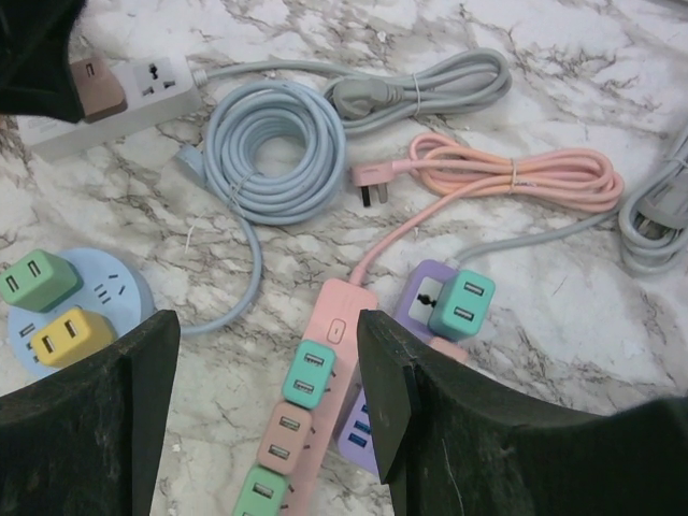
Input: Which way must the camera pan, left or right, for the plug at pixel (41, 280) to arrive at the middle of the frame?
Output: Left
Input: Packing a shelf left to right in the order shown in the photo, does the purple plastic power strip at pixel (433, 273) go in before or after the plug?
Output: After
